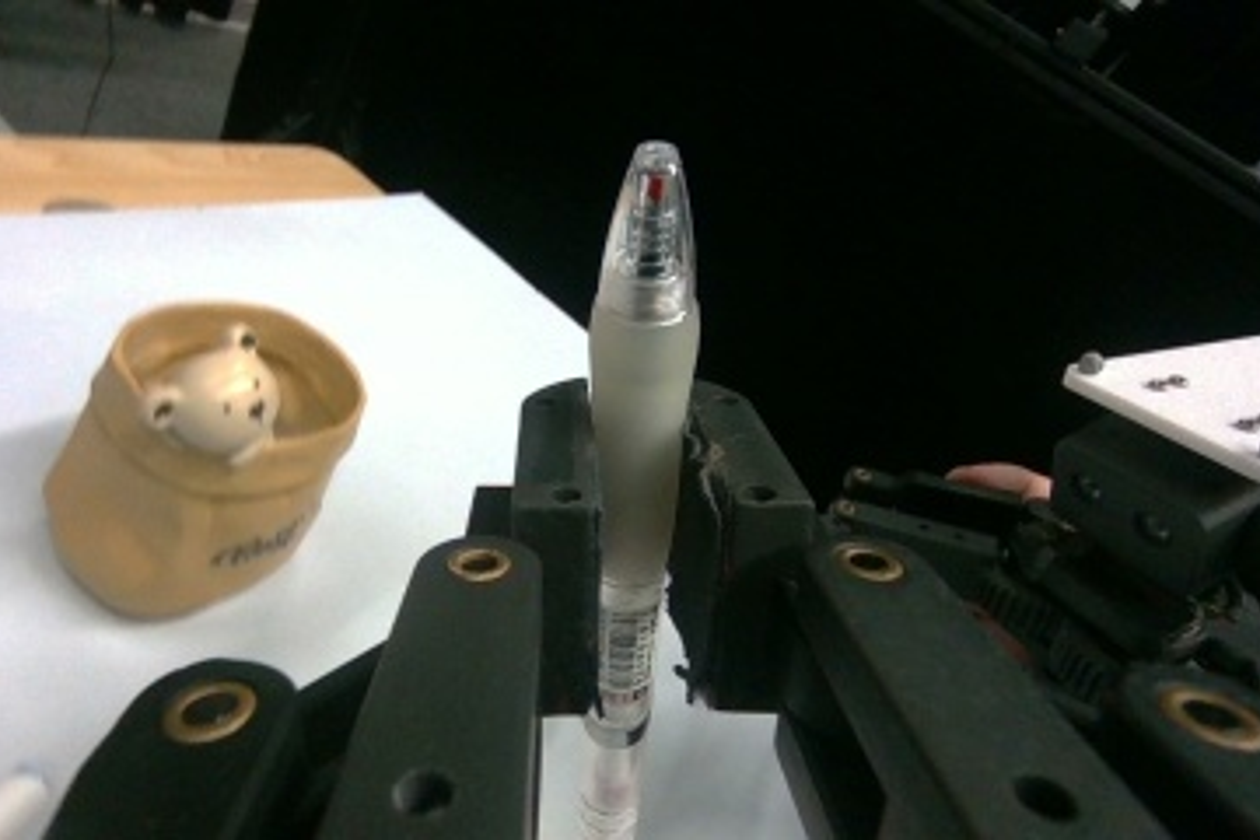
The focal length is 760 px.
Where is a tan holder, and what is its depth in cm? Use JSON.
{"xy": [176, 526], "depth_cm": 21.8}
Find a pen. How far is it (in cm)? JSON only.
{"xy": [645, 316], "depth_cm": 8.5}
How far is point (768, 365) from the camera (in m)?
1.149
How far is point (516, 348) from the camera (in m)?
0.493
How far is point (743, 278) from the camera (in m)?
1.131
